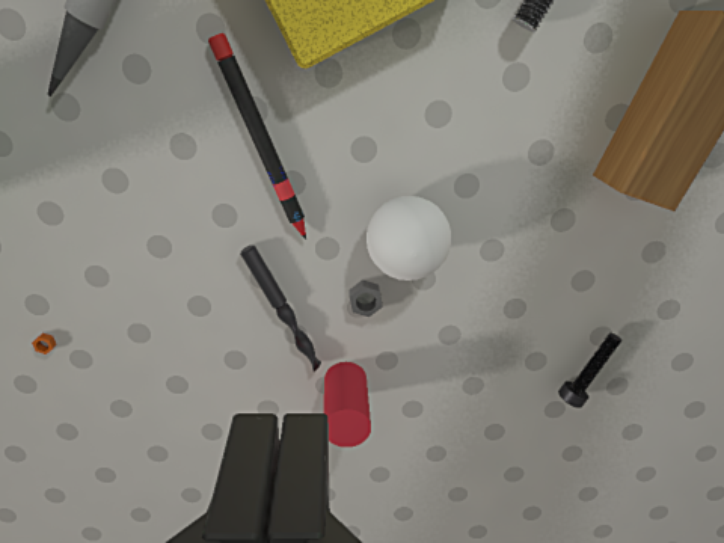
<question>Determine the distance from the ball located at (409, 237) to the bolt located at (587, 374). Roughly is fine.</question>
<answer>Roughly 145 millimetres.</answer>
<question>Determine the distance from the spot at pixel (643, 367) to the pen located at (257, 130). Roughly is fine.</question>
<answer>Roughly 253 millimetres.</answer>
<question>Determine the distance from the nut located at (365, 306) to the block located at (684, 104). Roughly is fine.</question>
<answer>Roughly 170 millimetres.</answer>
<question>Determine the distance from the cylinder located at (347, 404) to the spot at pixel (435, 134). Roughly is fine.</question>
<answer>Roughly 139 millimetres.</answer>
